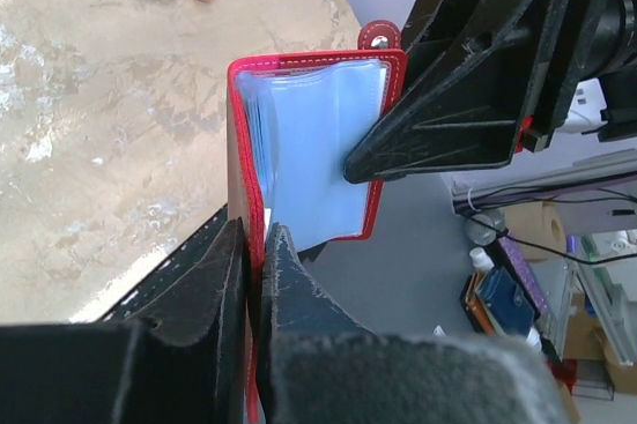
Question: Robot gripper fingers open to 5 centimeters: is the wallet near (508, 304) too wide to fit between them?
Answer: yep

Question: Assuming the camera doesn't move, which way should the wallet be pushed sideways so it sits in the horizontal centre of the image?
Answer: left

